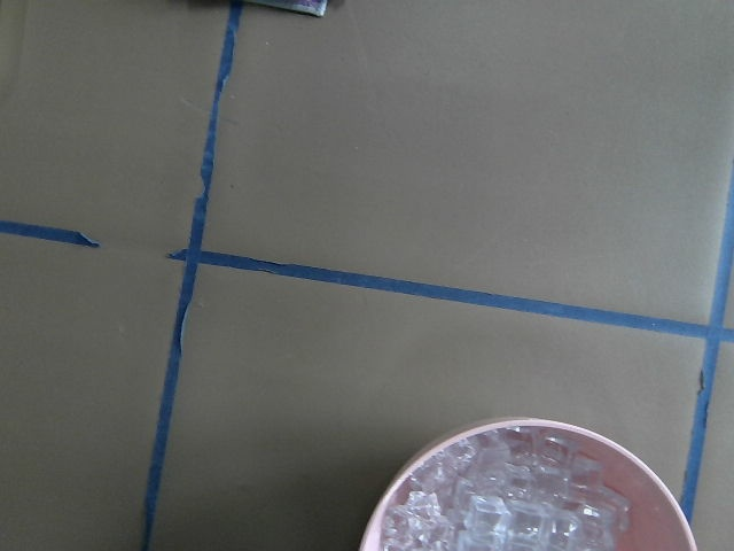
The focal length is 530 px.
Q1. What's the distance from my viewpoint to pixel (141, 339)?
1: 75 cm
2: 41 cm
A1. 2: 41 cm

Q2. What's the distance from my viewpoint to pixel (338, 177)?
1: 142 cm
2: 77 cm
3: 41 cm
4: 265 cm
A2. 3: 41 cm

Q3. What's the distance from my viewpoint to pixel (294, 198)?
1: 14 cm
2: 41 cm
3: 24 cm
A3. 2: 41 cm

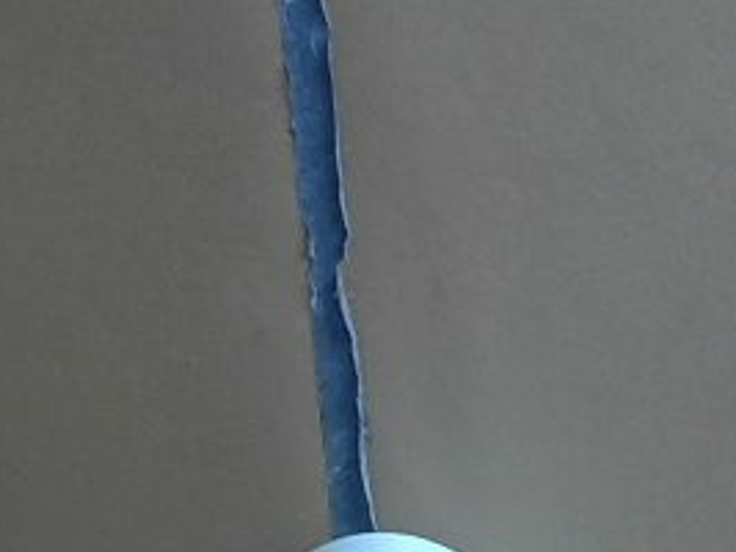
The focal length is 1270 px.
Q4. What's the distance from my viewpoint to pixel (180, 42)?
1: 38 cm
2: 26 cm
3: 83 cm
4: 56 cm
A4. 2: 26 cm

Q5. What's the distance from my viewpoint to pixel (208, 415)?
1: 26 cm
2: 43 cm
3: 71 cm
A5. 1: 26 cm

Q6. What's the distance from my viewpoint to pixel (348, 274)?
1: 53 cm
2: 26 cm
A6. 2: 26 cm

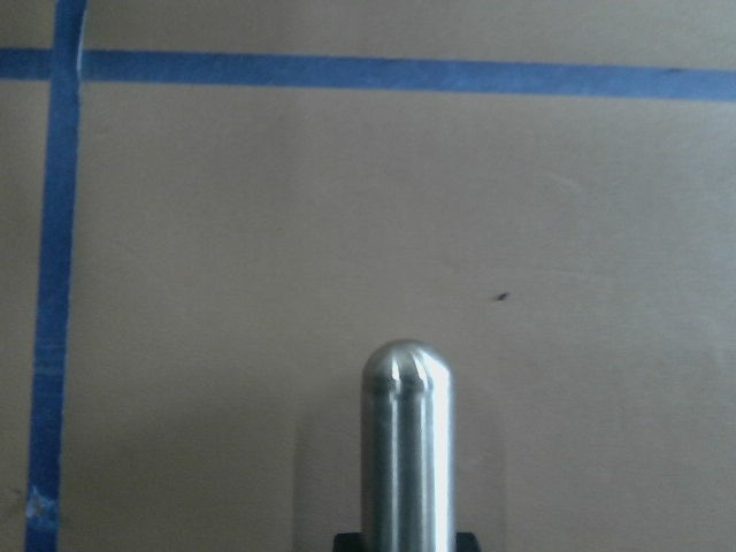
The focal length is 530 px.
Q7. What's the distance from my viewpoint to pixel (43, 357)?
1: 29 cm
2: 16 cm
A7. 2: 16 cm

Q8. What's the distance from my viewpoint to pixel (636, 405)?
1: 16 cm
2: 34 cm
A8. 1: 16 cm

Q9. What's the distance from my viewpoint to pixel (558, 530)?
1: 9 cm
2: 16 cm
3: 5 cm
4: 3 cm
A9. 2: 16 cm

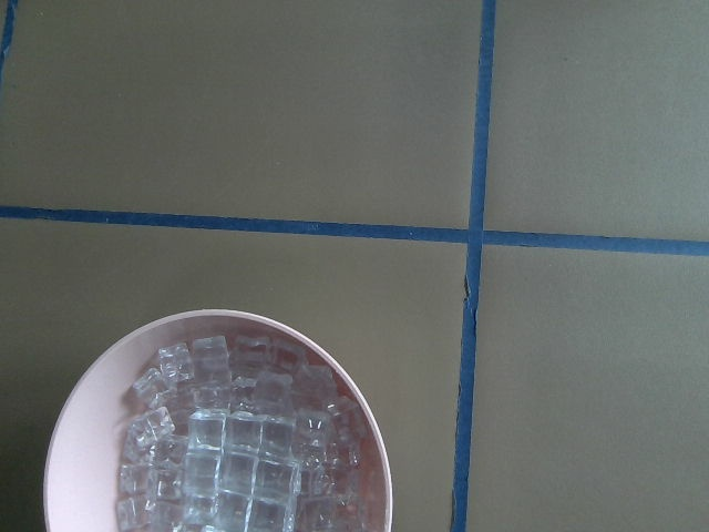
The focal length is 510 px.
Q10. What's the distance from my viewpoint to pixel (328, 302)?
1: 38 cm
2: 107 cm
3: 64 cm
A10. 1: 38 cm

Q11. What's the distance from my viewpoint to pixel (64, 507)?
1: 175 cm
2: 55 cm
3: 98 cm
4: 31 cm
A11. 4: 31 cm

Q12. What's the distance from my viewpoint to pixel (119, 325)?
1: 20 cm
2: 40 cm
3: 81 cm
4: 162 cm
A12. 2: 40 cm

